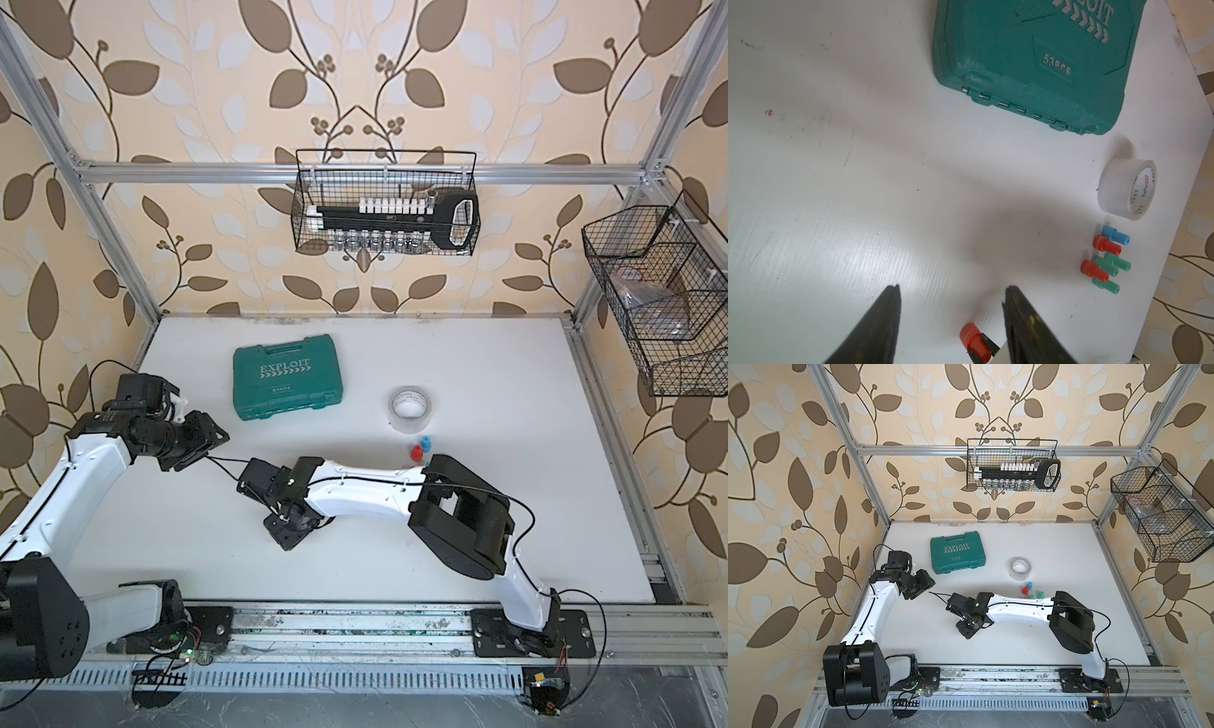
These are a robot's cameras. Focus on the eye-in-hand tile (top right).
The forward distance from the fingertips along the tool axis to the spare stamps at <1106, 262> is 21.3 cm.
